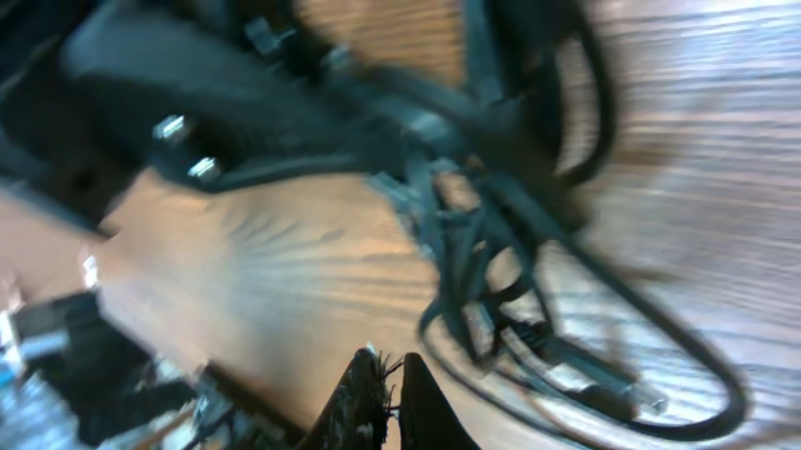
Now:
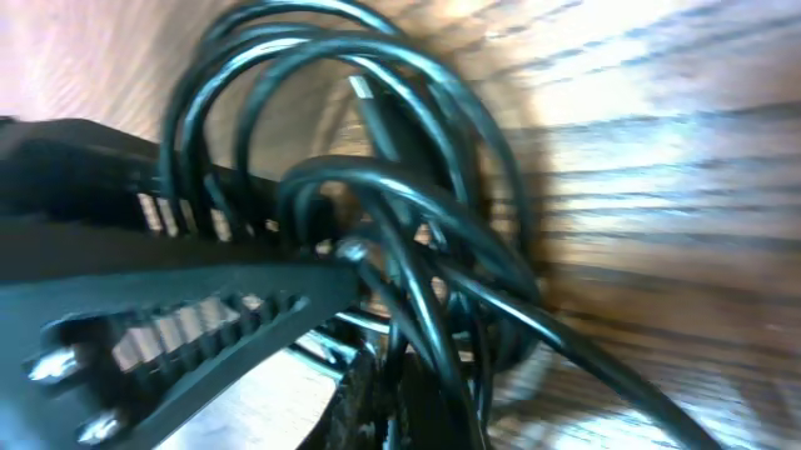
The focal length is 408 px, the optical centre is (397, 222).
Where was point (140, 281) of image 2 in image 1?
moved
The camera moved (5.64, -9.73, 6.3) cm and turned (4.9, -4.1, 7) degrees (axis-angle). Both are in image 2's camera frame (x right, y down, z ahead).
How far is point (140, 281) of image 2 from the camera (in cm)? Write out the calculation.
In image 1: it moved, so can't triangulate
Depth by eye ≈ 7.4 cm
